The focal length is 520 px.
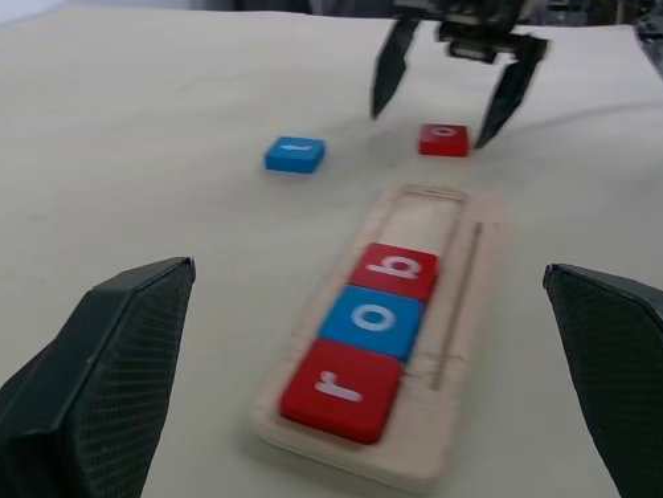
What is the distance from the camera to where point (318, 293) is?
225mm

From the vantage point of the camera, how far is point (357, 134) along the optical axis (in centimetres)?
35.8

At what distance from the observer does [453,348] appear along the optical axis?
0.580ft

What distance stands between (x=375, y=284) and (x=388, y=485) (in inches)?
2.97

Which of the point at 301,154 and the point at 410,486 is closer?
the point at 410,486

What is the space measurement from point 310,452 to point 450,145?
0.225 metres

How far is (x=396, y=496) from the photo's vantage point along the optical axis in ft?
0.487

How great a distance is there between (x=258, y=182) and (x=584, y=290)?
0.240 meters

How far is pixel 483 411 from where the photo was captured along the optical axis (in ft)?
0.571

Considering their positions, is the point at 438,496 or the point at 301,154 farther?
the point at 301,154

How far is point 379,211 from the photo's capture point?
0.865 ft

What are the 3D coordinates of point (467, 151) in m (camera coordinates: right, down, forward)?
(0.086, -0.061, 0.327)

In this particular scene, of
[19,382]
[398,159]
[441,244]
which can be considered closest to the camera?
[19,382]

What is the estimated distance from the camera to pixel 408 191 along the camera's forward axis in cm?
27.9

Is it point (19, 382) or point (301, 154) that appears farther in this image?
point (301, 154)

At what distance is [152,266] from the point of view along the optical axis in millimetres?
92

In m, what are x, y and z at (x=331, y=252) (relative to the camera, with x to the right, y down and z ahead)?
(0.000, 0.002, 0.249)

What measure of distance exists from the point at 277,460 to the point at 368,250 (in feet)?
0.298

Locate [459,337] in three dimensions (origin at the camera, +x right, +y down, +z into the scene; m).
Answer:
(0.045, 0.031, 0.181)

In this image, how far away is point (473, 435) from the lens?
0.166m

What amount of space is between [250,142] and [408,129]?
0.109 meters

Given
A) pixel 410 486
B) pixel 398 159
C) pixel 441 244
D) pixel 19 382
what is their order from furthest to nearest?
pixel 398 159
pixel 441 244
pixel 410 486
pixel 19 382

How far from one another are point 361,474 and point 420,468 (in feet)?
0.057
